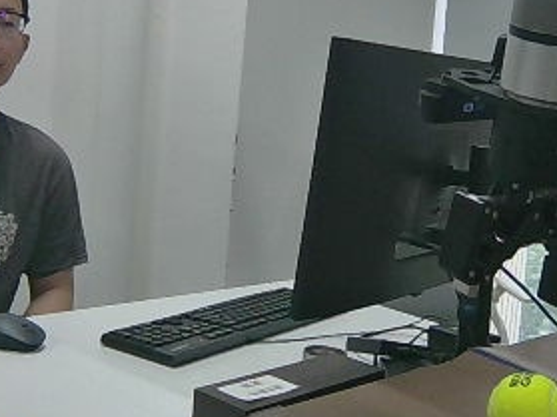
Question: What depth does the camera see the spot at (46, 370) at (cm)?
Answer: ~120.4 centimeters.

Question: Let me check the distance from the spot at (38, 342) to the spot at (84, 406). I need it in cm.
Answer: ~22.1 centimeters.

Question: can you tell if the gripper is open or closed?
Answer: no, can't tell from this view

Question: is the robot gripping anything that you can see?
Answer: not that i can see

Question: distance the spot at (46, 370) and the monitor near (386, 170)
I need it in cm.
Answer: ~50.1 centimeters.

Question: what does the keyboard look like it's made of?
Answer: black plastic

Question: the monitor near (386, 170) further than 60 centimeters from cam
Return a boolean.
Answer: True

